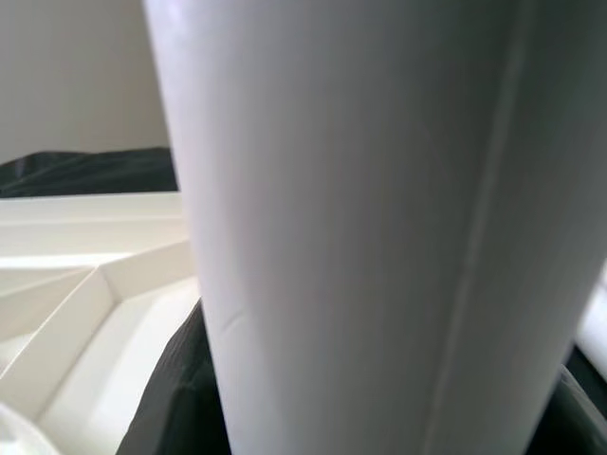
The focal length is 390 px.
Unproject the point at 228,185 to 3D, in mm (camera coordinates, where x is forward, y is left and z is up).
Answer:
(49, 9, 4)

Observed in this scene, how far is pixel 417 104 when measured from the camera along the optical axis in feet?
0.130

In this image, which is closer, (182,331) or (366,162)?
(366,162)

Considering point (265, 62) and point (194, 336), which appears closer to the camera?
point (265, 62)

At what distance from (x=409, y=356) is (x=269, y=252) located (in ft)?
0.078

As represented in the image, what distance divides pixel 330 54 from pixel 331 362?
0.129 ft

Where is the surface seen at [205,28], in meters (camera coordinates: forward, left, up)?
(0.041, 0.010, 0.021)

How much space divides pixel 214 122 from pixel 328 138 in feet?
0.047

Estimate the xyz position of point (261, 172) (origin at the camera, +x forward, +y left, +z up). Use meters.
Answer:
(0.045, 0.005, 0.006)

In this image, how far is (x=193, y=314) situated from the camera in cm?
7.0

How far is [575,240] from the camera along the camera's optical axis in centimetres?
5.0

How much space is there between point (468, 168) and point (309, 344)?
0.030 m

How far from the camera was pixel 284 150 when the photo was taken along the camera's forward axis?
0.043 meters

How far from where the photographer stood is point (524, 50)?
0.038 m

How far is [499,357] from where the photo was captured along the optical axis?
5.4 cm

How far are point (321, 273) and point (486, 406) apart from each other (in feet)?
0.116

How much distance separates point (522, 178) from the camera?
43mm

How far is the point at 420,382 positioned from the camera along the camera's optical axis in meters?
0.054

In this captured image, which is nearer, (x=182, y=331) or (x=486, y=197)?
(x=486, y=197)

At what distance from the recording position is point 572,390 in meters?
0.062
